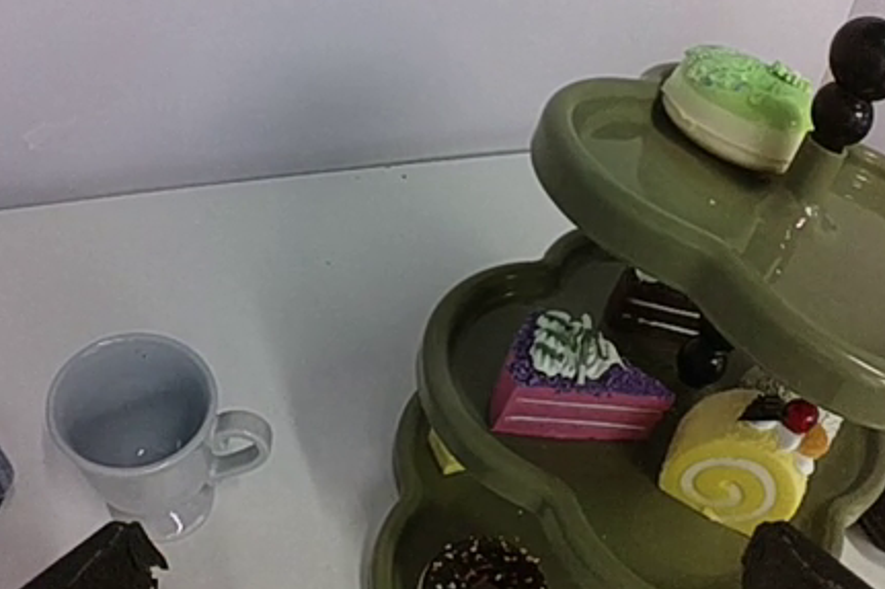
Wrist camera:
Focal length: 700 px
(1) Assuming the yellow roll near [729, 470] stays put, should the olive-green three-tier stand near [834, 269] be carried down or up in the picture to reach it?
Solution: down
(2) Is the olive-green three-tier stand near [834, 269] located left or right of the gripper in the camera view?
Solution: right
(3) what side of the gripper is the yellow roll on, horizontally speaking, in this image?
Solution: right
